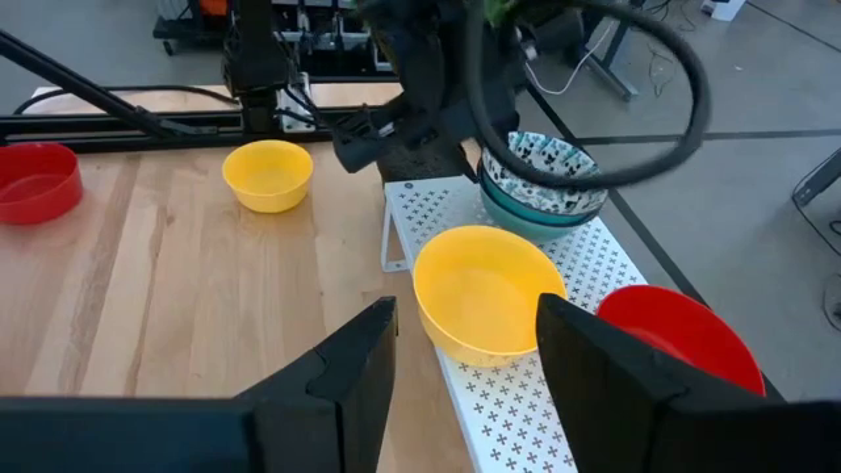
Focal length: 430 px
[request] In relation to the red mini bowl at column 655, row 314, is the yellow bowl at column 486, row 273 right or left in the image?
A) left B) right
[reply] A)
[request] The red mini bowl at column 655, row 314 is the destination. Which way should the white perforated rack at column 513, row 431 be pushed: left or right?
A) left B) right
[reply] B)
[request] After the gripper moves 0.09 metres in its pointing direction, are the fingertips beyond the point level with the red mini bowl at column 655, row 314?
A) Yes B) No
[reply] B)
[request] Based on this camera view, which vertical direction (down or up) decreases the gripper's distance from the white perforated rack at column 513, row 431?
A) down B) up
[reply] A)
